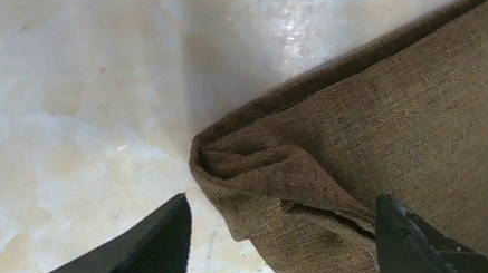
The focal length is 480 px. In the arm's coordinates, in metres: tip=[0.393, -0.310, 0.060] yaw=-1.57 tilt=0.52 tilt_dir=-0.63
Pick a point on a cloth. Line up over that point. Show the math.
Cloth: at (478, 117)
Going straight down, the gripper lands at: (268, 182)
Gap right in the image ~ 0.096 m
Gap up in the image ~ 0.005 m
Image right, in the arm's axes = (cos(yaw), sin(yaw)) = (cos(-1.57), sin(-1.57)) = (0.001, -1.000)
Image up, in the arm's axes = (-sin(yaw), cos(yaw)) = (1.000, 0.001)
Move = gap right * image right + gap up * image up = 0.096 * (0.001, -1.000) + 0.005 * (1.000, 0.001) = (0.005, -0.096) m
Goal = tip + move = (0.393, -0.310) + (0.005, -0.096) = (0.398, -0.406) m
Length of the move = sqrt(0.005**2 + (-0.096)**2) = 0.096 m
Lined up before moving (within 0.02 m)? 0.096 >= 0.02, so no
